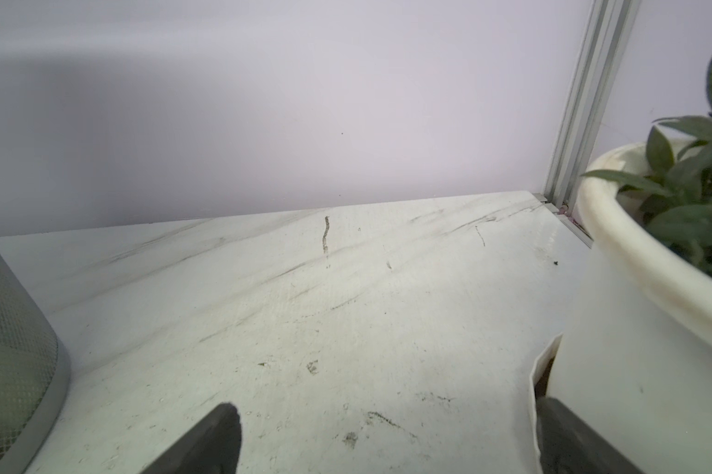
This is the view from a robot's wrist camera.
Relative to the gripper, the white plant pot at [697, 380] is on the right.
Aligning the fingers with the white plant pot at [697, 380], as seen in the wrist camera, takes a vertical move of 0.017 m up.
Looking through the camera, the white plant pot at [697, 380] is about 0.085 m away.
